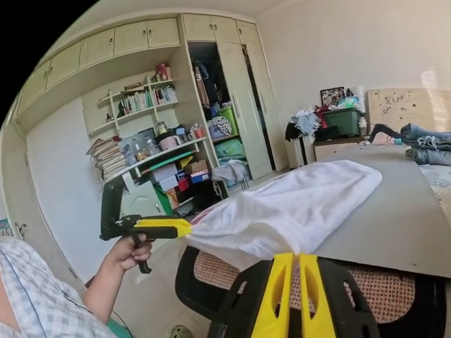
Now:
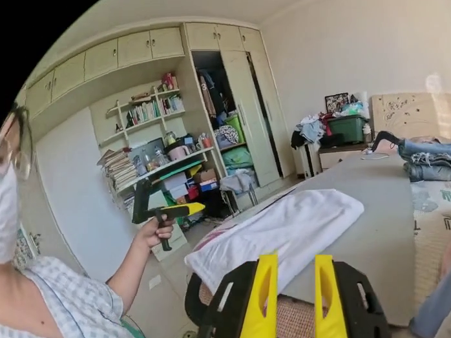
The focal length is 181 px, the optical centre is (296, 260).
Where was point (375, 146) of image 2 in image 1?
[371, 138]
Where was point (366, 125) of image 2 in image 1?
[362, 118]
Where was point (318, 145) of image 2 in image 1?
[313, 138]
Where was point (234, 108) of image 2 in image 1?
[228, 100]
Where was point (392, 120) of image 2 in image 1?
[388, 115]
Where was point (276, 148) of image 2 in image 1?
[269, 141]
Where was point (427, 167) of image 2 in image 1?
[433, 150]
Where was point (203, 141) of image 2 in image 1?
[195, 132]
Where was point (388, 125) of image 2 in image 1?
[384, 119]
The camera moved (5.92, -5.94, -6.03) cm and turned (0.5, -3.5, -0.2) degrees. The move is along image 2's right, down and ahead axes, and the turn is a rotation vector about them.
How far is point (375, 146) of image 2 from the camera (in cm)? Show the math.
Match in image 1: (371, 138)
Lens distortion: too large to triangulate
Depth by eye ≈ 149.1 cm
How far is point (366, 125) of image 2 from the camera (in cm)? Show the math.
Match in image 1: (362, 118)
Lens distortion: too large to triangulate
Depth by eye ≈ 178.0 cm
